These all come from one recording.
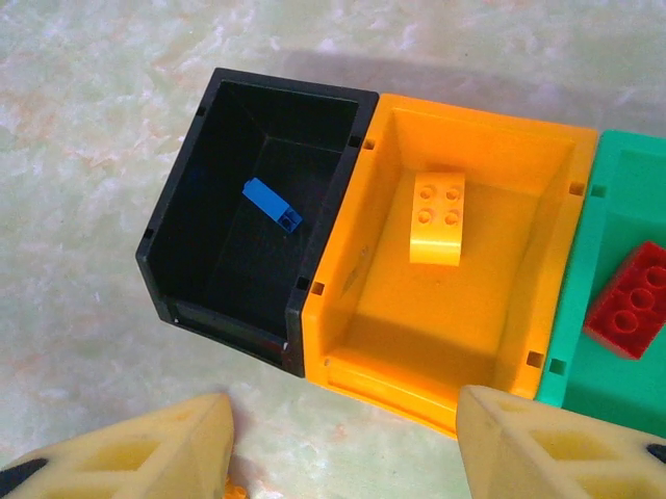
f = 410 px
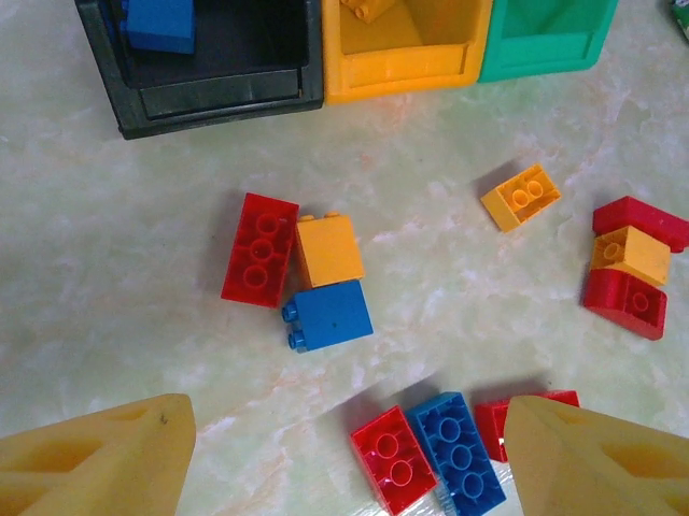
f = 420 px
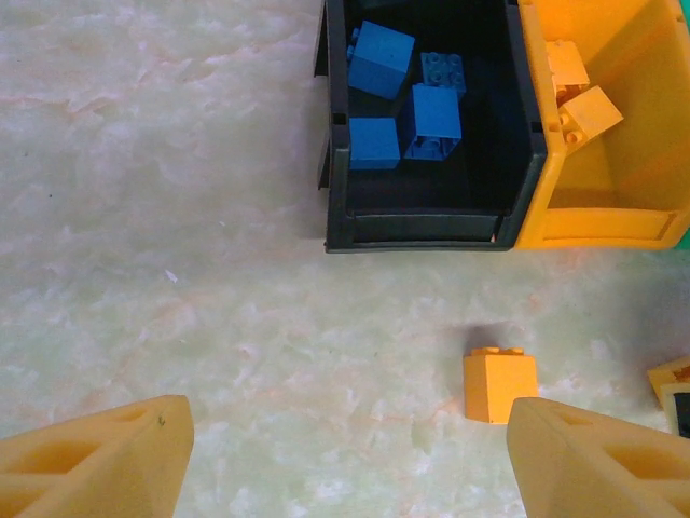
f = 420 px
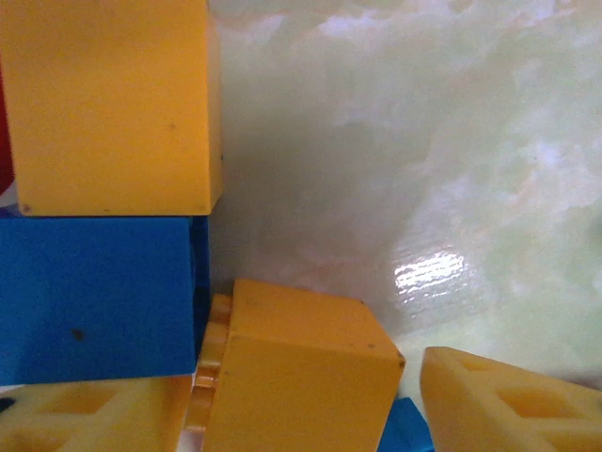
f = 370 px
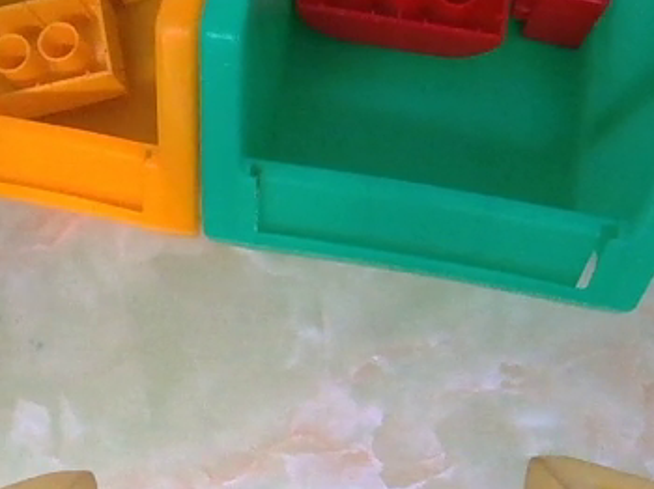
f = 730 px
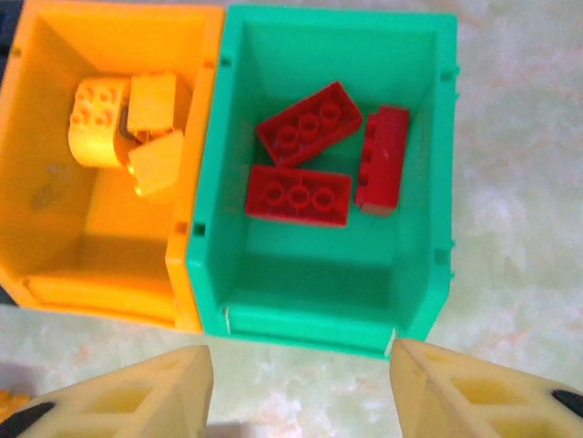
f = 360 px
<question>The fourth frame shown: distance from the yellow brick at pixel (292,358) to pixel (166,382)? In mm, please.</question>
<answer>28</answer>
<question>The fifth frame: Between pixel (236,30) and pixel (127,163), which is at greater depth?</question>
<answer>pixel (127,163)</answer>
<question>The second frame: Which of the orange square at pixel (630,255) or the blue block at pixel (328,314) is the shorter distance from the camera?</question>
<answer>blue block</answer>
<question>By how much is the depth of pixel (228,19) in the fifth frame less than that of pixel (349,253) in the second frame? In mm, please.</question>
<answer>80</answer>
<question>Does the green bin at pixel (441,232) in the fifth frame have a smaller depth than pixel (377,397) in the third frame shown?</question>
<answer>yes</answer>
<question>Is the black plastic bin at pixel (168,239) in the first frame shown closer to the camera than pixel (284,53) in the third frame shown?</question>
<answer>yes</answer>
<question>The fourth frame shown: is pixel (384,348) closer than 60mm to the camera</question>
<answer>no</answer>
